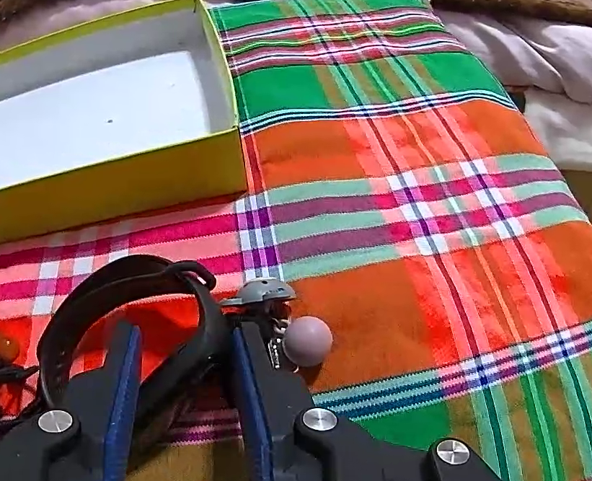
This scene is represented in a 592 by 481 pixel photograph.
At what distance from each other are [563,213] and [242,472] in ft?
0.527

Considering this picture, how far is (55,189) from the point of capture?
154 mm

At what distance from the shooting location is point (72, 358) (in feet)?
0.406

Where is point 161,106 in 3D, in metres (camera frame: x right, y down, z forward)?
(-0.070, -0.072, 0.222)

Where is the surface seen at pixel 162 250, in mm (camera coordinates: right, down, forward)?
(-51, 4, 165)

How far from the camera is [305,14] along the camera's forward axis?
283 mm

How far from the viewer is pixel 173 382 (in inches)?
4.16

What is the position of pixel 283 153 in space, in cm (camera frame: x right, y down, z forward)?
(-0.5, -3.8, 19.4)

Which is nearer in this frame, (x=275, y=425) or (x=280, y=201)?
(x=275, y=425)

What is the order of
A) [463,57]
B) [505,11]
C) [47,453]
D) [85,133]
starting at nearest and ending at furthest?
[47,453], [85,133], [463,57], [505,11]

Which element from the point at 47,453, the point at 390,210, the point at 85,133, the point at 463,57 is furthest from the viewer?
the point at 463,57

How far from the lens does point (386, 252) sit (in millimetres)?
160

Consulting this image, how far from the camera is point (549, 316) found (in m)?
0.141

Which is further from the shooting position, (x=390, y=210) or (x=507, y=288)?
(x=390, y=210)

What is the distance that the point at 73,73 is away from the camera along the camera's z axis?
251mm

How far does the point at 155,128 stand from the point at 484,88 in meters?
0.182

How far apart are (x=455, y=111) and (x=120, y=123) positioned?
175 millimetres

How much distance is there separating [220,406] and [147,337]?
35 millimetres

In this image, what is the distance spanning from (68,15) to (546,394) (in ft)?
1.611

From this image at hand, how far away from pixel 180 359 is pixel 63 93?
215 millimetres

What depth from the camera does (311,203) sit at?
17.7cm

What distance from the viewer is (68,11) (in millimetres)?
374
